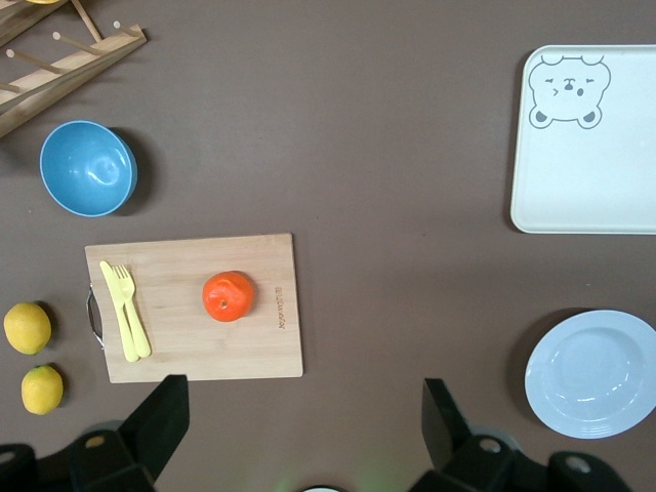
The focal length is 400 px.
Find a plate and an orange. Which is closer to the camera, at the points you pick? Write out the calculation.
Plate: at (590, 369), depth: about 64.9 cm
Orange: at (229, 292), depth: about 57.5 cm
Depths: 57.5 < 64.9
Closer to the camera: orange
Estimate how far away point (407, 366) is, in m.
0.660
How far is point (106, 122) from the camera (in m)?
0.599
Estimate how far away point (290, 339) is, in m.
0.645
